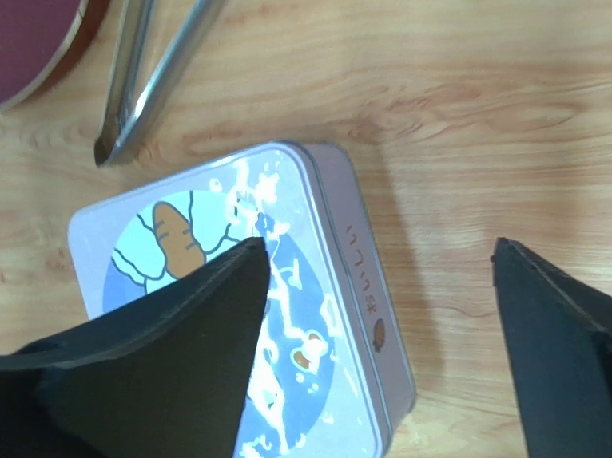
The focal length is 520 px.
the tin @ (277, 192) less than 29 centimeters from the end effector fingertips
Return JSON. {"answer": true}
